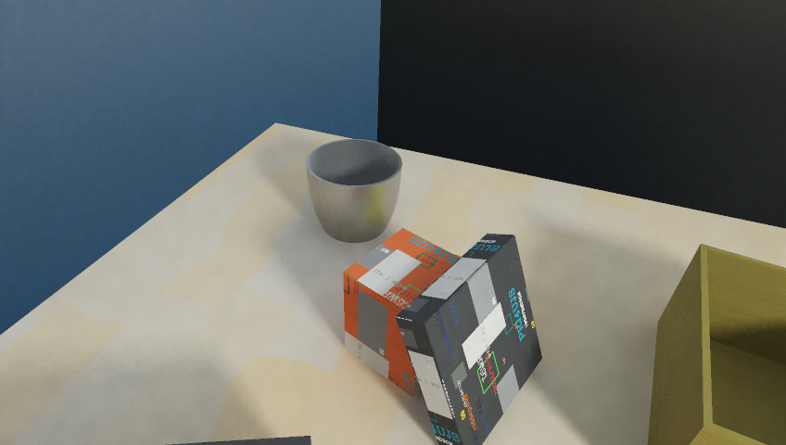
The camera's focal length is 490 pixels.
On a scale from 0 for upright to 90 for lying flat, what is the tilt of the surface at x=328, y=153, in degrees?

Around 1°

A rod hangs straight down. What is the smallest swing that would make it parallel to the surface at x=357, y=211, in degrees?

Around 5°

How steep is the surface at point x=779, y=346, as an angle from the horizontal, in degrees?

Around 90°

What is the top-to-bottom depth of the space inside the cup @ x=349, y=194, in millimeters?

Around 51 mm

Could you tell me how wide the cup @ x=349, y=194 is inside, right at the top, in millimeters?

Around 65 mm

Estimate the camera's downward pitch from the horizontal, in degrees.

Around 37°

